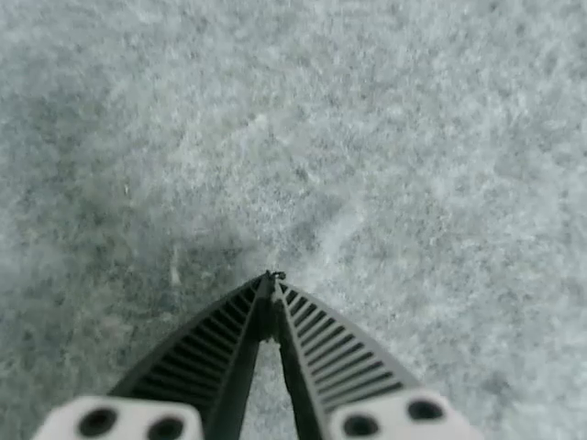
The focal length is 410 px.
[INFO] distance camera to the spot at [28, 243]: 5.7in
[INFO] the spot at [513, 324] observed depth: 5.1in
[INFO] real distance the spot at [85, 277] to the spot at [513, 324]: 5.5in
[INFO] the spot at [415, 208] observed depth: 5.5in
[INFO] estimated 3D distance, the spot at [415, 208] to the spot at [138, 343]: 4.0in
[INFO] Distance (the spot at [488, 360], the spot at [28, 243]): 6.2in
